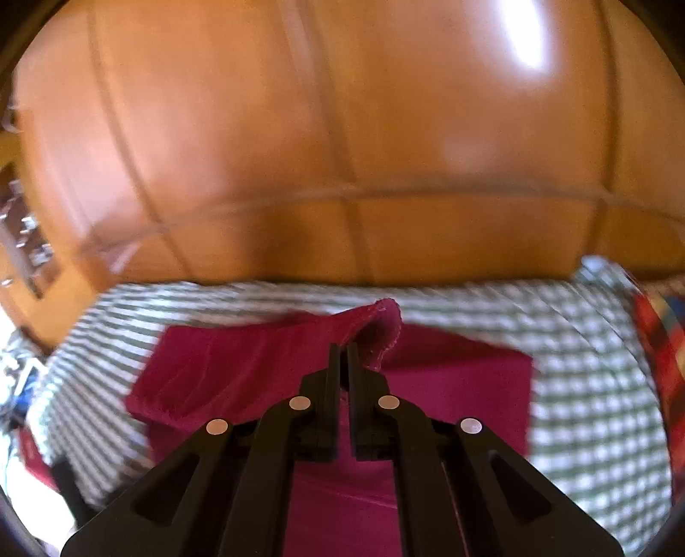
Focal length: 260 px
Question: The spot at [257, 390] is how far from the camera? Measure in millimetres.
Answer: Somewhere near 265 mm.

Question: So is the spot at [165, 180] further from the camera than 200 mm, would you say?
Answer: yes

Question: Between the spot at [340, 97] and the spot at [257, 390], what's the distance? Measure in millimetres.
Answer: 351 mm or so.

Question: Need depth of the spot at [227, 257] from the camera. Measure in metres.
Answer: 0.482 m or so.

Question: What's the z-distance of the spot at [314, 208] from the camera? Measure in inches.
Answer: The camera is 14.8 in from the spot at [314, 208].

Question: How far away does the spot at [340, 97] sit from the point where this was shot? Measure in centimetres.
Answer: The camera is 25.6 cm from the spot at [340, 97].

